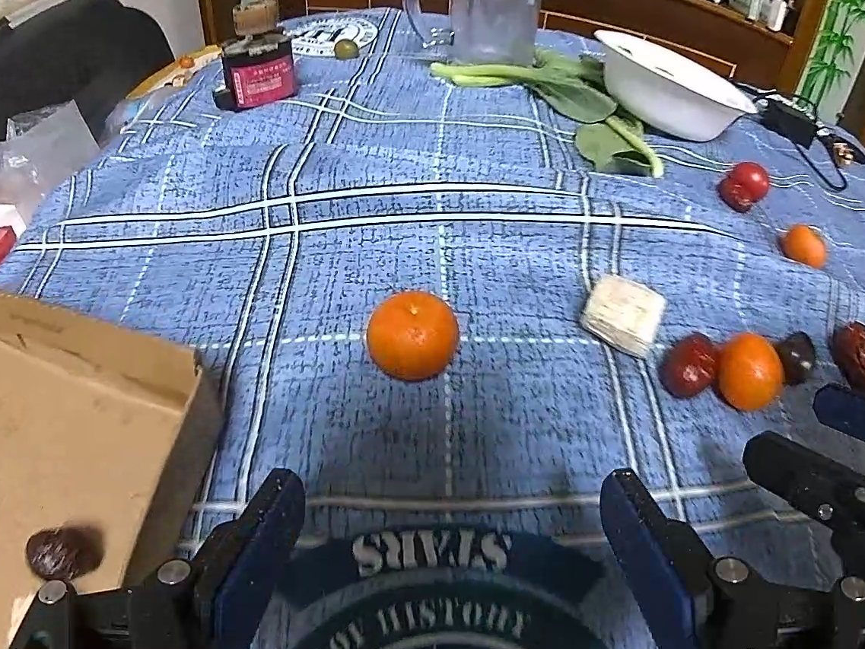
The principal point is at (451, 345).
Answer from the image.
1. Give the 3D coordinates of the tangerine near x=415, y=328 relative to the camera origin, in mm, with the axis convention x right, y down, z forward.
(-14, -7, 164)
